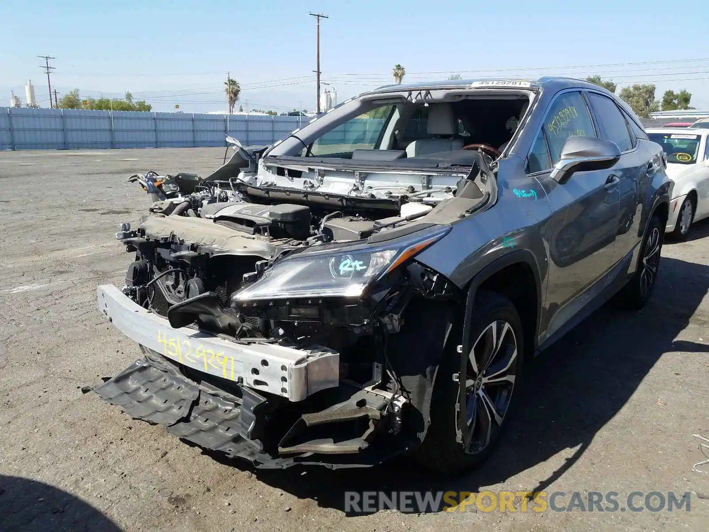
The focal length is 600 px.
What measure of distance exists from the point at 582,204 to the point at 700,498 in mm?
1713

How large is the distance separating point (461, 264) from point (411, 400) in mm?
615

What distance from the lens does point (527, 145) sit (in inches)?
134

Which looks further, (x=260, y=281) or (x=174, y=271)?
(x=174, y=271)

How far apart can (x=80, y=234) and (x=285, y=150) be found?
5.10 meters

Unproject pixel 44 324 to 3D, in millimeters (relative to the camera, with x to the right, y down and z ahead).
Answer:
(-2567, 483, 4977)

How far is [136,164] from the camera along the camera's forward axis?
2231 cm

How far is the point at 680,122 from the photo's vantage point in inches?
456

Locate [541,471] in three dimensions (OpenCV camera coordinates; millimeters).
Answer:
(953, 1045, 3061)

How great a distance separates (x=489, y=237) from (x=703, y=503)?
160cm

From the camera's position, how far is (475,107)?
15.4ft

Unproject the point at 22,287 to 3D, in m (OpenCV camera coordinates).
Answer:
(-3.30, 0.21, 5.96)

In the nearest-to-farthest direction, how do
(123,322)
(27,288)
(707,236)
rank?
(123,322)
(27,288)
(707,236)

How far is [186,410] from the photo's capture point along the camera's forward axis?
9.89ft

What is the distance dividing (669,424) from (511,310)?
1400 millimetres

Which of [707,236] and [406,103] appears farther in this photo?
[707,236]

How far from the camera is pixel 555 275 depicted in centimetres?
343

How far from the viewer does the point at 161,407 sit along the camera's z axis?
315cm

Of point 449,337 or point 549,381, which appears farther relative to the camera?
point 549,381

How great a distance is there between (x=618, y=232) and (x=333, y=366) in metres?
2.81

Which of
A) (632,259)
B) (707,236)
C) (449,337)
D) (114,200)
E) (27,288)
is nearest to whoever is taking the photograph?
(449,337)

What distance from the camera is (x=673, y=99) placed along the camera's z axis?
49.1 meters

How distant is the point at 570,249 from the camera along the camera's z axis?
3566 mm
